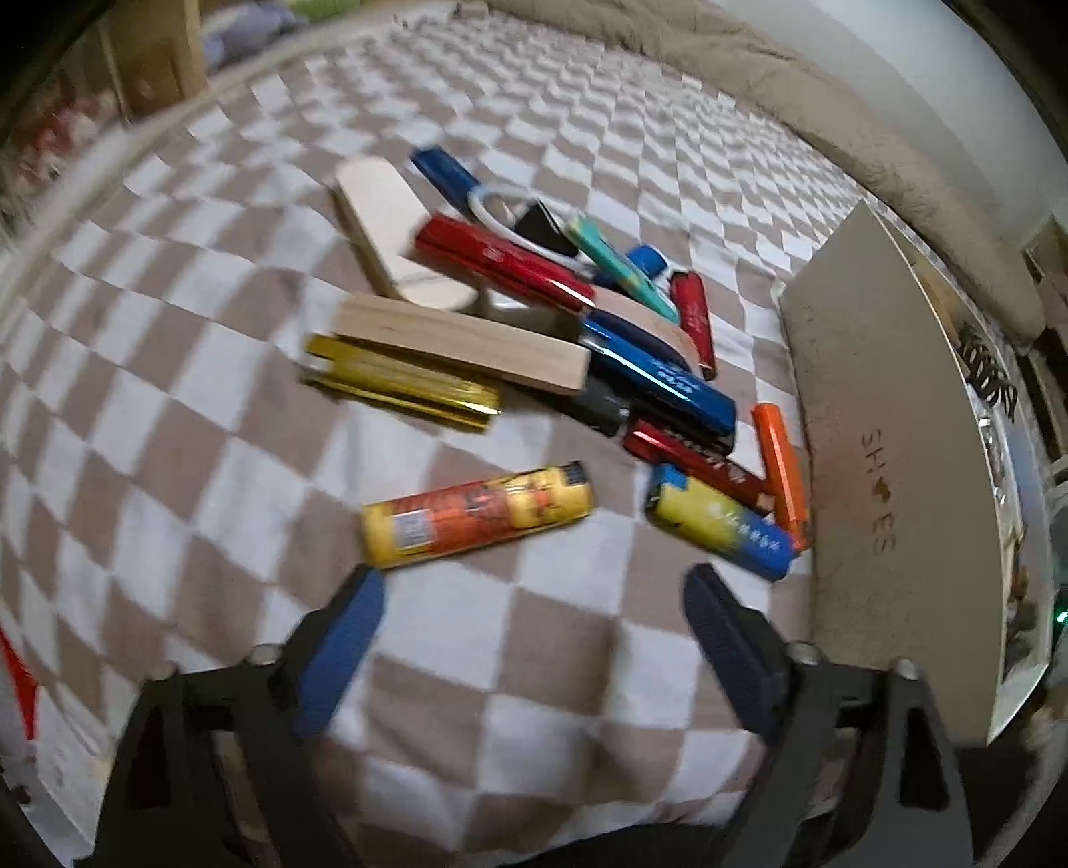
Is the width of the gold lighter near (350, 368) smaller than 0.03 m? yes
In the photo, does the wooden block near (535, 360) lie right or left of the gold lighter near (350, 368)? right
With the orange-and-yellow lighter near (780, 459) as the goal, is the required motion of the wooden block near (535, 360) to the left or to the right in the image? right
